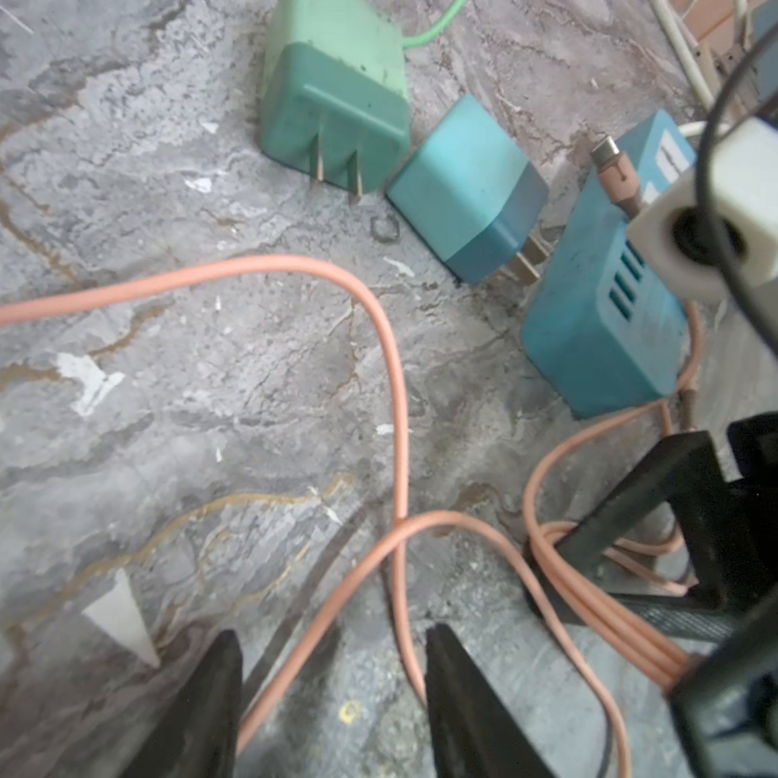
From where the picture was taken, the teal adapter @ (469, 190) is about 14 centimeters away.
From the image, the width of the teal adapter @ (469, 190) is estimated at 5 centimeters.
